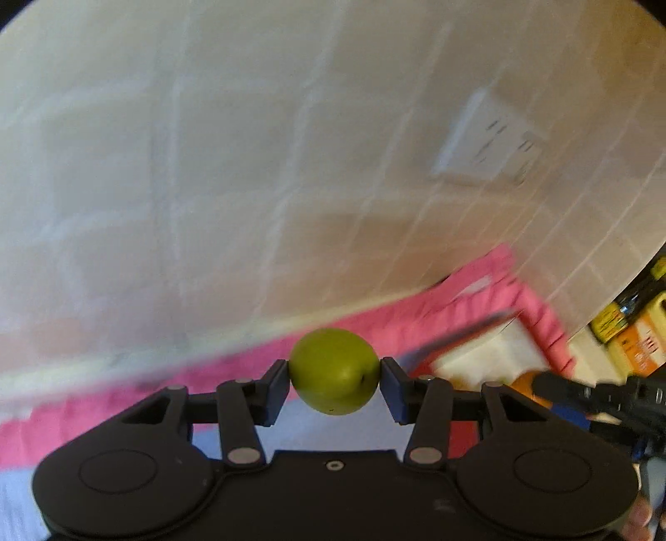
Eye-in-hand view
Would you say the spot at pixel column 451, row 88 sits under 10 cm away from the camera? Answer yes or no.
no
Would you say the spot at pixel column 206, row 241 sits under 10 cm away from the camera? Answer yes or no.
no
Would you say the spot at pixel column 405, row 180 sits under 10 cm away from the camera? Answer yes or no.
no
